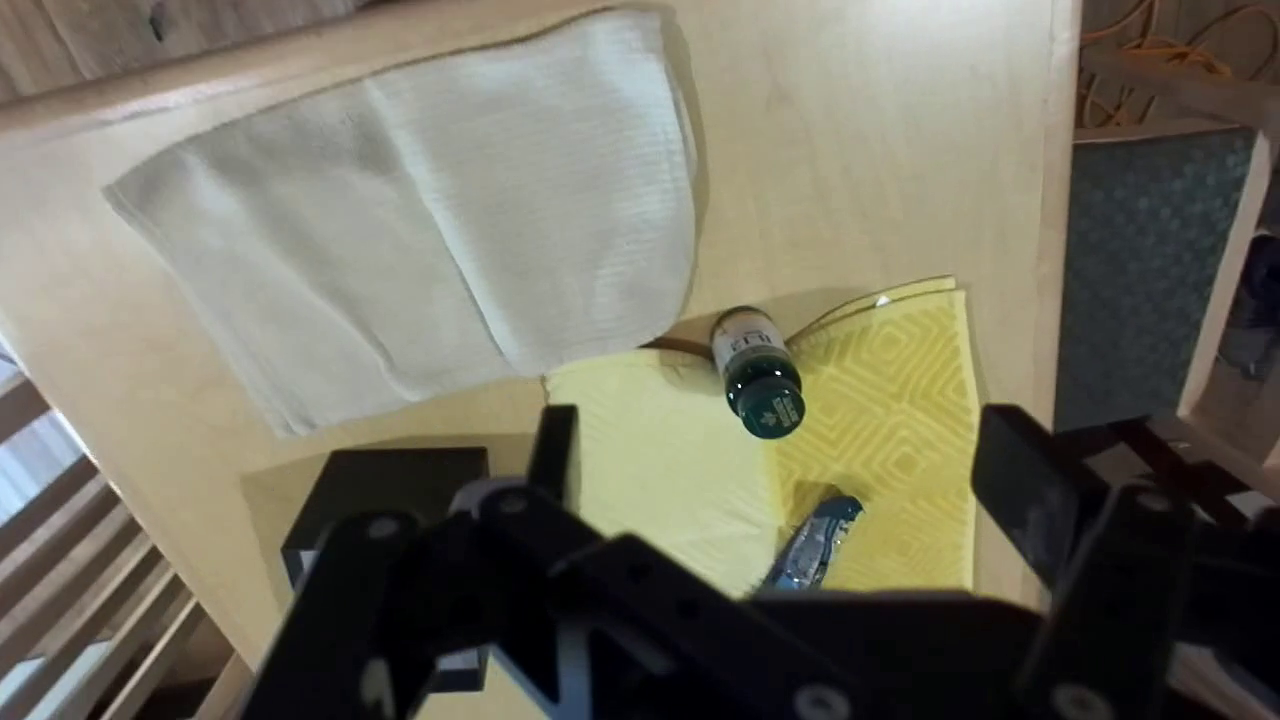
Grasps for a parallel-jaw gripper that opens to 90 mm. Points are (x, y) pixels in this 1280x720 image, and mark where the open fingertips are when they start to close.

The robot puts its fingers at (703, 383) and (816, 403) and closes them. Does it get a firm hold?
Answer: Yes

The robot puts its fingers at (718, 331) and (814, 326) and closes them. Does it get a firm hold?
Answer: No

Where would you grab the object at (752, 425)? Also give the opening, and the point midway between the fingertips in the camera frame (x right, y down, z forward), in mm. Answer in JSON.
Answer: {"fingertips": [[712, 404], [813, 369]], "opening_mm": 69, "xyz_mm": [78, 16, 478]}

